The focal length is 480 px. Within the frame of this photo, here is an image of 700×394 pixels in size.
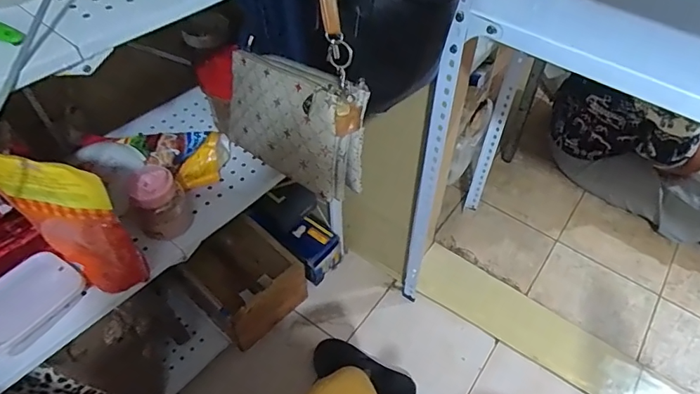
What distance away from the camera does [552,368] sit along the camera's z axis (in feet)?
3.550

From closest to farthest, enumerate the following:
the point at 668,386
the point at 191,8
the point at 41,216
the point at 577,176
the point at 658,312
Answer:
1. the point at 191,8
2. the point at 41,216
3. the point at 668,386
4. the point at 658,312
5. the point at 577,176

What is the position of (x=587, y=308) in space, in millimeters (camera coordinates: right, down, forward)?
(627, 295, 1205)

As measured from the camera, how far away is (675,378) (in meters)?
1.096

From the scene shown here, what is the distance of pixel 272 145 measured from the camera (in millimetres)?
605

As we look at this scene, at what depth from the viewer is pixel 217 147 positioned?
846 millimetres

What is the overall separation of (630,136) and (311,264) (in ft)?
3.155

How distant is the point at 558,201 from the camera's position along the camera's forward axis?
1448 millimetres

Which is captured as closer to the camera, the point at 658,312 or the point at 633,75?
the point at 633,75

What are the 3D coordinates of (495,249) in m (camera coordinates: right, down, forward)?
(0.425, 0.153, 1.351)

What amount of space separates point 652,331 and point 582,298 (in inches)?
7.46

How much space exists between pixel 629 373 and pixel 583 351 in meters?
0.121

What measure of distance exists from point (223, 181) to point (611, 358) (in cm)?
100.1

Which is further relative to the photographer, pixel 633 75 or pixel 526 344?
pixel 526 344

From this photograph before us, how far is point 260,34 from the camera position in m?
0.659

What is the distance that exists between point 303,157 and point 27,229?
17.37 inches

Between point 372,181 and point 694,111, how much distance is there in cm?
79.9

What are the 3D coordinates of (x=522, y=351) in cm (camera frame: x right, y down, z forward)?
(42.6, 38.0, 113.7)

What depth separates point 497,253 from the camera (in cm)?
134.0

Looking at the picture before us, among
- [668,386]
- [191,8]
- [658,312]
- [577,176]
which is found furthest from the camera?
[577,176]

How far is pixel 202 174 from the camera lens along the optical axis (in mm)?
832

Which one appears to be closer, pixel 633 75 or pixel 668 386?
pixel 633 75

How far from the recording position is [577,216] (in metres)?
1.415
